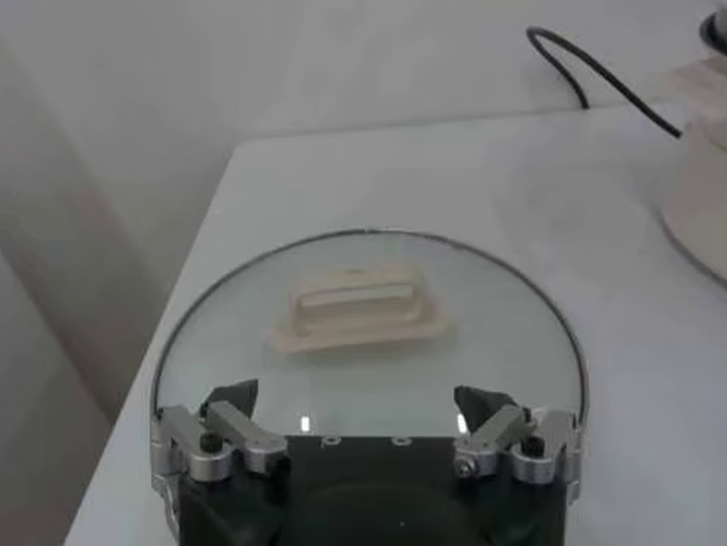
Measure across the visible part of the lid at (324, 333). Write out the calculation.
True size ~ 28.1 cm
Edge pixels: (174, 333), (570, 333)
Apparent size = 570 - 174 = 396 px
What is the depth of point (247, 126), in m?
0.626
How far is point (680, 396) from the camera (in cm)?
28.7
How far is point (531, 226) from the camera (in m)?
0.434
